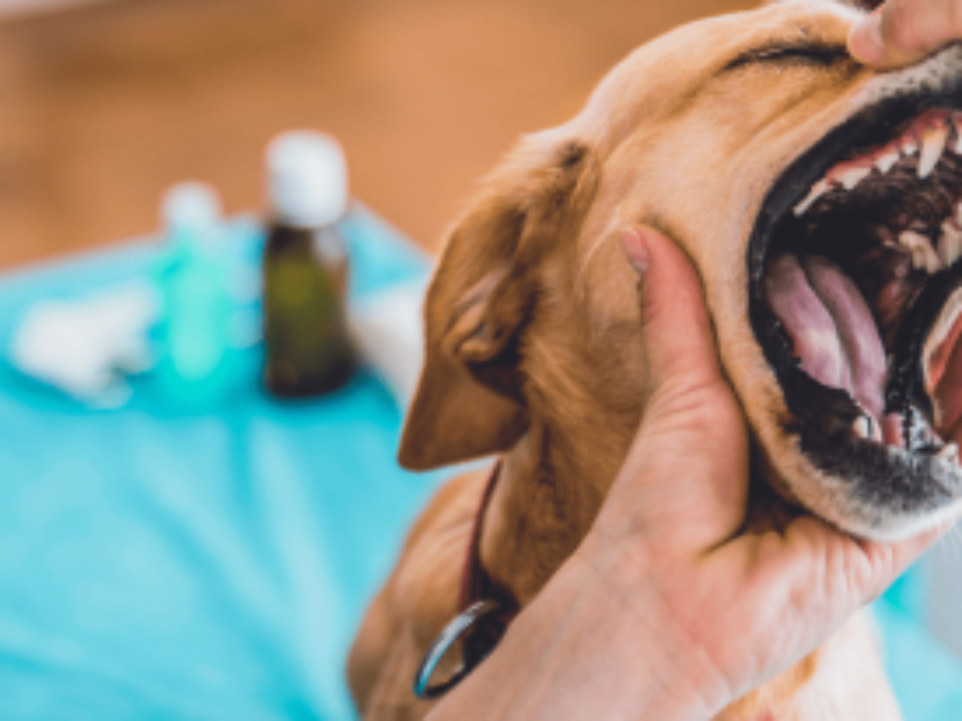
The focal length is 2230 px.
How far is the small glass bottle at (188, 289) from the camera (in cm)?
84.3
